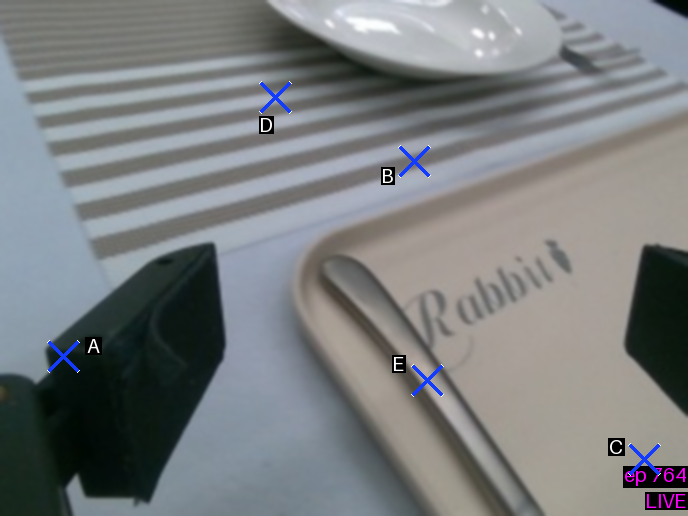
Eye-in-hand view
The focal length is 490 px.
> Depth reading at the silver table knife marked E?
15.7 cm
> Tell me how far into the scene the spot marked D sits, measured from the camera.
27.9 cm
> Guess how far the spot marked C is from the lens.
15.4 cm
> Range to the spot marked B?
25.5 cm
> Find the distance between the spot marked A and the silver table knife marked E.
11.5 cm
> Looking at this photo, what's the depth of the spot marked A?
6.4 cm
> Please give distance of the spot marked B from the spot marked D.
8.9 cm
